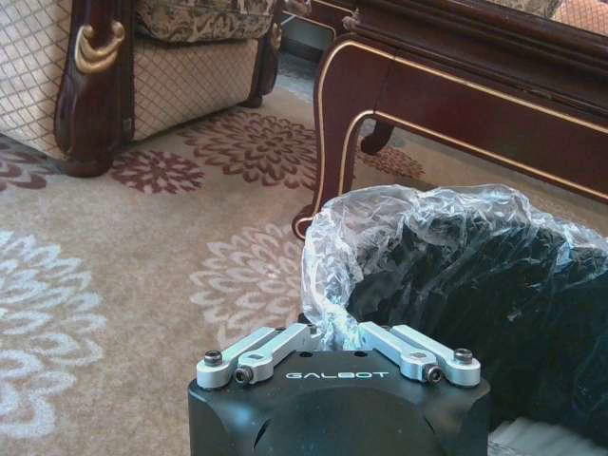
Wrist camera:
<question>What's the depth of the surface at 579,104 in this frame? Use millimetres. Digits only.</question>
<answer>554</answer>
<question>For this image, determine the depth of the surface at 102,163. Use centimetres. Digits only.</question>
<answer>83.2</answer>
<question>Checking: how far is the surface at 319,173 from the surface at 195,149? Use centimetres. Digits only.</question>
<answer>47.7</answer>
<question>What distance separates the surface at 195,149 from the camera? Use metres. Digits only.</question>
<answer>1.071</answer>
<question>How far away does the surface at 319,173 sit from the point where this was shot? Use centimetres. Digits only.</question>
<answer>76.3</answer>
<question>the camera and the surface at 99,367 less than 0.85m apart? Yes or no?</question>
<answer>yes</answer>
